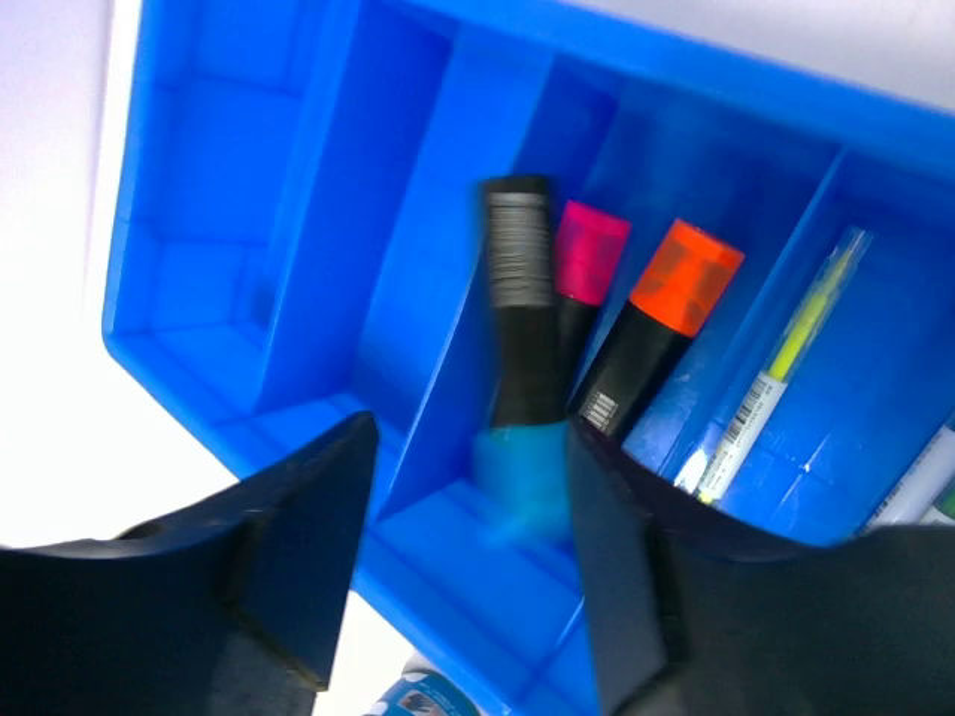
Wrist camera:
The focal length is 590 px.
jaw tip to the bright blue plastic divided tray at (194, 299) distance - 22 centimeters.
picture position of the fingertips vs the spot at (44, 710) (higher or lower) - Higher.
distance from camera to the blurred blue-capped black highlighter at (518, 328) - 20 centimeters.
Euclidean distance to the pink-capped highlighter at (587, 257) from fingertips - 9 centimeters.
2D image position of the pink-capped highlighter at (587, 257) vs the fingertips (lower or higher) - Higher.
